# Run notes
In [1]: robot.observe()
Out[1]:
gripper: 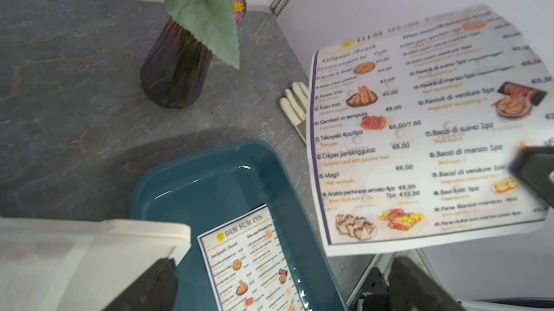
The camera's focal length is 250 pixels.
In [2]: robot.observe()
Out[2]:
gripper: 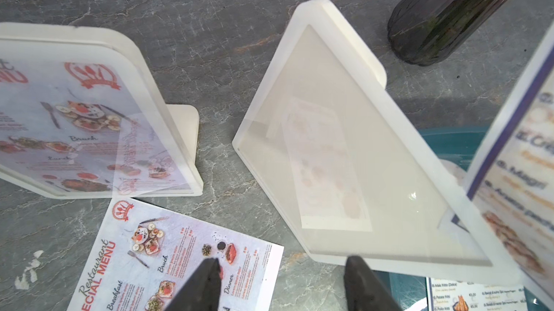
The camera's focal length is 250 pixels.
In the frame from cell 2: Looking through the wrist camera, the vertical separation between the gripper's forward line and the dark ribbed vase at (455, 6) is 8 centimeters up.
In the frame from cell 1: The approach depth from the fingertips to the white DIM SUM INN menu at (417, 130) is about 7 centimeters.
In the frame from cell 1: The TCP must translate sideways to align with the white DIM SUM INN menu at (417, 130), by 8 centimeters right.
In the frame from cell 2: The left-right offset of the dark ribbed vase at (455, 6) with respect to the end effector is 21 centimeters right.
